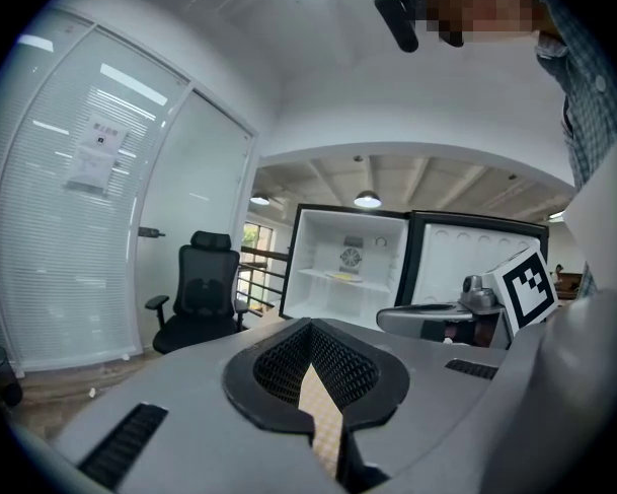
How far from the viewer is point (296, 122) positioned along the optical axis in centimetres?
164.5

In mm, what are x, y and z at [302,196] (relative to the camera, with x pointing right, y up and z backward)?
(-153, 1288, -3767)

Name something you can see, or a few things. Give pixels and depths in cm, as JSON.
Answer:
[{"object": "plate", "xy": [342, 278], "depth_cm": 53.9}]

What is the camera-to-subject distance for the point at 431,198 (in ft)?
9.184

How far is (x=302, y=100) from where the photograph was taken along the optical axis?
1664 millimetres

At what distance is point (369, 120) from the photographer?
1238 millimetres

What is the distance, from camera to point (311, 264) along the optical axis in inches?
28.52

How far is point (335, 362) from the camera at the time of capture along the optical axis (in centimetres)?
7.4

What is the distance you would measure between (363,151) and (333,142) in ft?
1.036

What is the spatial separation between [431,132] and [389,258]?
1368 millimetres

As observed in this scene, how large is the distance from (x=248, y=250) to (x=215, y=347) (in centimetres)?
186.3

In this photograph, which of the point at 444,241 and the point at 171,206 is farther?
the point at 171,206

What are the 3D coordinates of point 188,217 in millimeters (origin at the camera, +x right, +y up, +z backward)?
(-1071, 259, -1153)

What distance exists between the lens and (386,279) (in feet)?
2.037

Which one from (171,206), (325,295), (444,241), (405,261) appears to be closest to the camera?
(444,241)

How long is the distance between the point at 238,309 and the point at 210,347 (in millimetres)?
907

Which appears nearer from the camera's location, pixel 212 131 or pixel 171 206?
pixel 171 206

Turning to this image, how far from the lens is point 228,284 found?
3.870 ft
